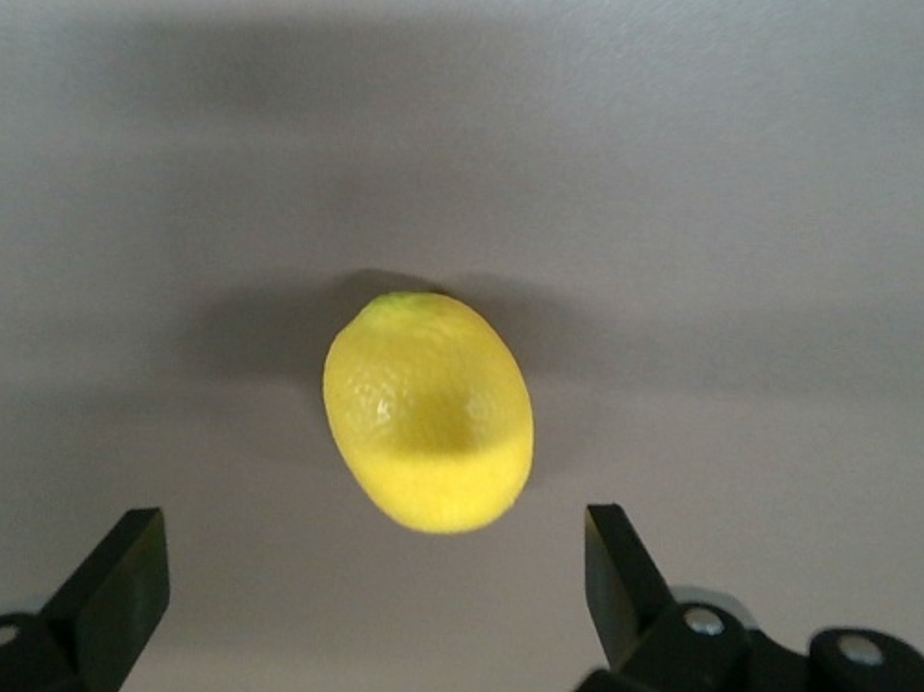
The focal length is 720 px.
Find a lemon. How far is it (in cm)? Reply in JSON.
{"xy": [429, 437], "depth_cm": 22.1}
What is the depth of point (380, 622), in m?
0.31
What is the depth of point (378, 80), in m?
0.24
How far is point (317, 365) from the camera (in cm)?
27.6
